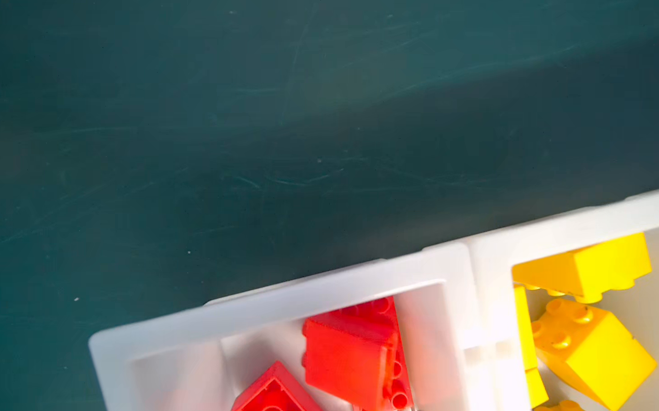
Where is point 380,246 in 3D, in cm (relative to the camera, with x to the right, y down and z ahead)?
(2.9, 2.3, 17.4)

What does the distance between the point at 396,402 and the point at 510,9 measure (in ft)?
0.692

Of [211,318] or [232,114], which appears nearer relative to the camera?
[211,318]

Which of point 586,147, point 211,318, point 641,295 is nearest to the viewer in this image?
point 211,318

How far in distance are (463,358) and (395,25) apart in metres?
0.162

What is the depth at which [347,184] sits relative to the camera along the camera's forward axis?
0.175 m

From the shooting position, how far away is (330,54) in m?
0.178

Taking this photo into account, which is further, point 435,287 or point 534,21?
point 534,21

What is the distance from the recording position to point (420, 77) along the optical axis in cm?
18.0

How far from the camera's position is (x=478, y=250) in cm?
10.0

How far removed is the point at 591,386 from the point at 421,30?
0.641 ft

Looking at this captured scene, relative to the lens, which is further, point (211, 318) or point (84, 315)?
point (84, 315)

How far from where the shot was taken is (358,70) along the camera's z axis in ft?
0.585

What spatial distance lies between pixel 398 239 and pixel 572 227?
8.4 cm

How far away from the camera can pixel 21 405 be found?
0.523 feet

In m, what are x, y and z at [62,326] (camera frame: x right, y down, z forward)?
(-0.149, 0.063, 0.163)

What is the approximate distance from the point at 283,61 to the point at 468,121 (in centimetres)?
10.8

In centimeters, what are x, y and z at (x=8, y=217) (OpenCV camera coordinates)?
(-17.3, 0.6, 16.4)

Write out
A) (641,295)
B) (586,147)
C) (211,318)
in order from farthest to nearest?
(586,147) > (641,295) > (211,318)

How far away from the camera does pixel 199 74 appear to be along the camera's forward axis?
174mm

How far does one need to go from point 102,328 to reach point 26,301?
0.140ft

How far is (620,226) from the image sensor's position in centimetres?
10.4

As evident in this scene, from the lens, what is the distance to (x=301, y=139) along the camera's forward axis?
6.89 inches
